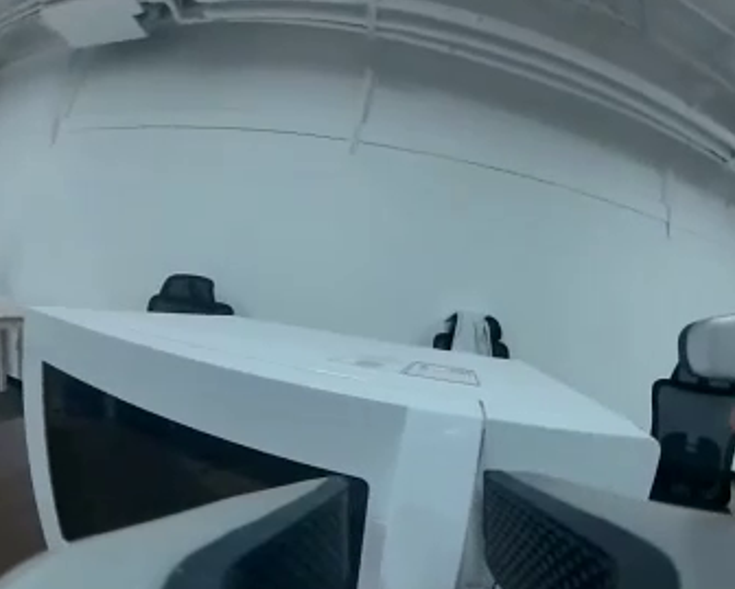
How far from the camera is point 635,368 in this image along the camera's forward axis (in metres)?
1.879

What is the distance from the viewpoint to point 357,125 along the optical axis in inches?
80.63

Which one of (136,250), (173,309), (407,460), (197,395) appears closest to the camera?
(407,460)

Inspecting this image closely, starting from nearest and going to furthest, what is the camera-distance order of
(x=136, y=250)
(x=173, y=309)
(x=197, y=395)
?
(x=197, y=395) → (x=173, y=309) → (x=136, y=250)

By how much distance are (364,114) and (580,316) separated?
1.962m

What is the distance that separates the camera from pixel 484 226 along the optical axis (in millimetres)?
1978

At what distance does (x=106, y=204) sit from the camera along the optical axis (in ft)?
6.692

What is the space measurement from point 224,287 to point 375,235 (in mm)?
977

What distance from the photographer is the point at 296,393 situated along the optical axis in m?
0.138

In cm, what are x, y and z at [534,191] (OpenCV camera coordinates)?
(109.9, -70.5, 199.3)

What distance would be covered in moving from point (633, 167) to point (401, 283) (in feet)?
6.723

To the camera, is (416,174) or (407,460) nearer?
(407,460)

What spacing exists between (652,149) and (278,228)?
294.2cm

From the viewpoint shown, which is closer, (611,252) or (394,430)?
(394,430)

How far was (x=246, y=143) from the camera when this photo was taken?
2050 millimetres

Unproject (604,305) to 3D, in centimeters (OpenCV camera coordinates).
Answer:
(161.7, 5.5, 192.1)

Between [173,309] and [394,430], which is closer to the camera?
[394,430]

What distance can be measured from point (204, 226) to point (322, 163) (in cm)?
84.3

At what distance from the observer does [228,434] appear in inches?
5.71

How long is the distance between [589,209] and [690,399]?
1.414 metres

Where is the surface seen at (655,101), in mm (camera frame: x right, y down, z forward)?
(1794, -1294, 1503)

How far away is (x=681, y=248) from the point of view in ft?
6.372

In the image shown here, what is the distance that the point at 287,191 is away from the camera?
2.018 metres
